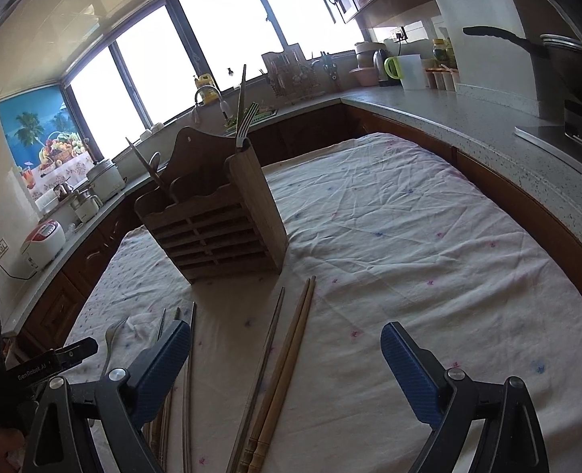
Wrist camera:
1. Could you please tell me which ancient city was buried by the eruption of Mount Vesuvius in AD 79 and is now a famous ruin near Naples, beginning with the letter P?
That city was Pompeii.
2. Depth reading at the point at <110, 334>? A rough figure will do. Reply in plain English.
About 27 cm from the camera.
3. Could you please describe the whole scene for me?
A pale cloth-like surface holds several long, thin sticks or utensils and a dark brown slotted rack with more utensils in it. Dark curved gripper parts reach in from the lower left and lower right. Behind them is a kitchen counter with pots and other kitchen items, below a row of bright windows.
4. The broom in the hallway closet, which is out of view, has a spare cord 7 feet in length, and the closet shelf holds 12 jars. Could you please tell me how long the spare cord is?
The spare cord is 7 feet long.
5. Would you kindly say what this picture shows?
It shows a kitchen with thin utensils laid out on a pale surface in front of a brown rack, seen from between dark gripper parts.
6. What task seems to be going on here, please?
A robot or hand-held gripper seems to be sorting long, thin utensils, perhaps to put them in the brown rack.
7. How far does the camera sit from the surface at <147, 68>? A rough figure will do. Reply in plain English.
The surface at <147, 68> sits about 150 cm away.
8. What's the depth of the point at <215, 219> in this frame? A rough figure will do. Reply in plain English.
Maybe 25 cm.
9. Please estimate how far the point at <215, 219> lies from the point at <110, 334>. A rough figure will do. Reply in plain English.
About 25 cm apart.
